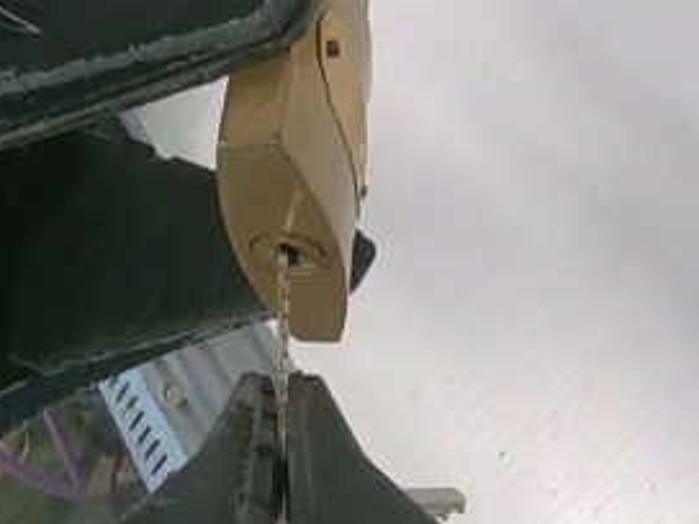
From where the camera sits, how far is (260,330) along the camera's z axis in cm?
53.0

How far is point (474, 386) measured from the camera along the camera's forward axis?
441 mm

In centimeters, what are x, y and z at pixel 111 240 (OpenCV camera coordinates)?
(-5.0, -0.5, 21.0)

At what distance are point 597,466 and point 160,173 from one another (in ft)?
0.831

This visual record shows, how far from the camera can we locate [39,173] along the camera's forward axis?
0.222 m

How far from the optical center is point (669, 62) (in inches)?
16.01

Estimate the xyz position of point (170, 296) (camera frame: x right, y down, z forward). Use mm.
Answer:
(-36, 7, 200)

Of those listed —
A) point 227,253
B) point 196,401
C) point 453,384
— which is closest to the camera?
point 227,253

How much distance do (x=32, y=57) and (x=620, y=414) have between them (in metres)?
0.315

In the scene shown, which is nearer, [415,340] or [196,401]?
[415,340]

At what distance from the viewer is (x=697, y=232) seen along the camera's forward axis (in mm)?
391

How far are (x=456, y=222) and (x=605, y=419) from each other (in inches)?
4.42

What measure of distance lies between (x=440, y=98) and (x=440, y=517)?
19.2 centimetres

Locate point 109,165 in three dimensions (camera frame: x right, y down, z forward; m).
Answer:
(-0.054, -0.021, 0.220)

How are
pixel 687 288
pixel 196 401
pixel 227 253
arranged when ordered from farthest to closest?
pixel 196 401, pixel 687 288, pixel 227 253

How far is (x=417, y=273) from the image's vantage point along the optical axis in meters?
0.468

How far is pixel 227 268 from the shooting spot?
20.0cm

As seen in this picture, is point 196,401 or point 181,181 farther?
point 196,401

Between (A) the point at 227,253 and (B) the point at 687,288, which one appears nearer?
(A) the point at 227,253

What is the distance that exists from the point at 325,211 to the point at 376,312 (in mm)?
334

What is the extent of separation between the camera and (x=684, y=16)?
0.405 meters

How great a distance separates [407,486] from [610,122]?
183 mm

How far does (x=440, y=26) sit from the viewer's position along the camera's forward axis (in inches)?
18.89
